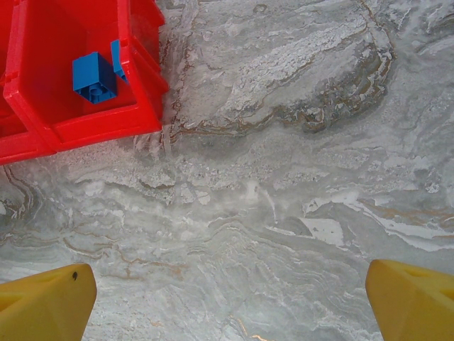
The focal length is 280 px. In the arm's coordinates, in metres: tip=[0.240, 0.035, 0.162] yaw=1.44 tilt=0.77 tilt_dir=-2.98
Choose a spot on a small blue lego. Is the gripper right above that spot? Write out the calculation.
Small blue lego: at (93, 74)
Where the gripper would land: (278, 260)
Offset right in the image ≈ -0.172 m
Offset up in the image ≈ 0.186 m
Image right, in the arm's axes = (cos(yaw), sin(yaw)) = (cos(1.44), sin(1.44)) = (0.130, 0.991)
Image up, in the arm's axes = (-sin(yaw), cos(yaw)) = (-0.991, 0.130)
Move = offset right · image right + offset up · image up = -0.172 · (0.130, 0.991) + 0.186 · (-0.991, 0.130) = (-0.207, -0.146) m
Target = tip + move = (0.240, 0.035) + (-0.207, -0.146) = (0.033, -0.111) m
Length of the move = √((-0.207)² + (-0.146)²) = 0.253 m
Lined up (within 0.02 m)? 0.253 ≥ 0.02, so no
